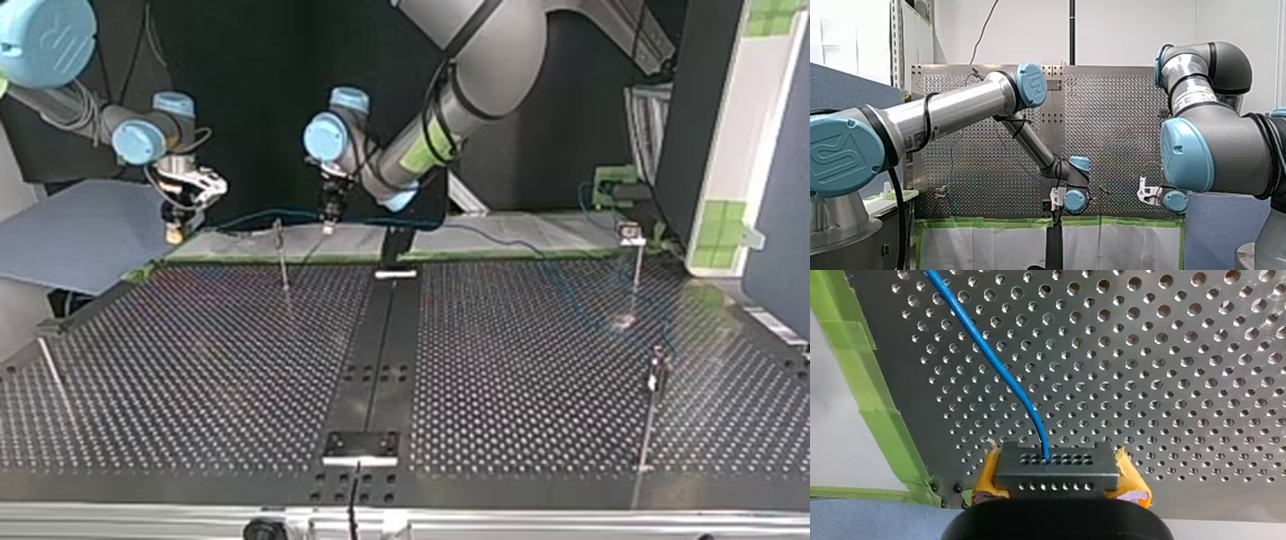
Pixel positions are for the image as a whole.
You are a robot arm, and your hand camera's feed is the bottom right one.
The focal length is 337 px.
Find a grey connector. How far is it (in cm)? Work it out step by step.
Position in the image: (1057, 465)
Endpoints: (996, 469), (1117, 471)
Size in the image = √((1117 − 996)² + (471 − 469)²) = 121 px
Real size ≈ 4.0 cm
Distance from the camera = focal length × real size ÷ size in the image = 337 × 4.0 ÷ 121 = 11.1 cm
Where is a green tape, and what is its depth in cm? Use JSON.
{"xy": [877, 400], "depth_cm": 32.4}
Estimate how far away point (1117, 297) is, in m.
0.23
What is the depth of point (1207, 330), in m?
0.24
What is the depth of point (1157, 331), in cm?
24.3
